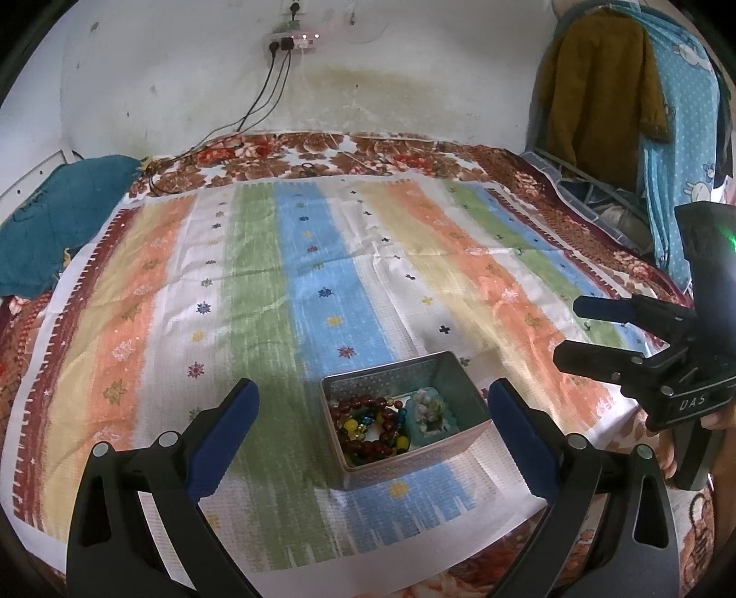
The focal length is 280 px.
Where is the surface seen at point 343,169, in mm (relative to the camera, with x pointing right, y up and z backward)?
(-92, 426, -820)

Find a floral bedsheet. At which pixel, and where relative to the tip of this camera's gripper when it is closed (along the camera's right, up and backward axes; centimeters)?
[368,152], offset (-1.7, 56.4, -76.2)

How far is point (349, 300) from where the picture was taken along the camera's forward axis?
417 millimetres

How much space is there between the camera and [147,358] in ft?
0.916

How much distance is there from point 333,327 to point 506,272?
0.381 m

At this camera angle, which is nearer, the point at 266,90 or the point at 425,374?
the point at 425,374

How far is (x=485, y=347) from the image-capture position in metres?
0.370

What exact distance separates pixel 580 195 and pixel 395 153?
86.3cm

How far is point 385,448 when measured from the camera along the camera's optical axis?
254 mm

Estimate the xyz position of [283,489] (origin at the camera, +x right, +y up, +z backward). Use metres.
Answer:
(-0.083, -0.172, -0.212)

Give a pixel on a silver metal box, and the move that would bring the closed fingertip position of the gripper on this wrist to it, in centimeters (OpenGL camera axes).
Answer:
(451, 448), offset (7.2, -9.8, -9.8)

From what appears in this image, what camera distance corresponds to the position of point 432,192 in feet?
2.593

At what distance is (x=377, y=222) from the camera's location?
59.7 centimetres

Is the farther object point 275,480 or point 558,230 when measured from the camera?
point 558,230

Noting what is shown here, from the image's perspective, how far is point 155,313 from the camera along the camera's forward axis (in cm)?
33.3

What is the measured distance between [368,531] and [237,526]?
0.119 metres

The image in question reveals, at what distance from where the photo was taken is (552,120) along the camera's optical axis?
0.892 m

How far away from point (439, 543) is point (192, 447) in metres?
0.238

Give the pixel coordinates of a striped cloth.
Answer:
(323,258)

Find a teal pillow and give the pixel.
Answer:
[54, 220]

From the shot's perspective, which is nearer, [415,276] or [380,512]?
[380,512]
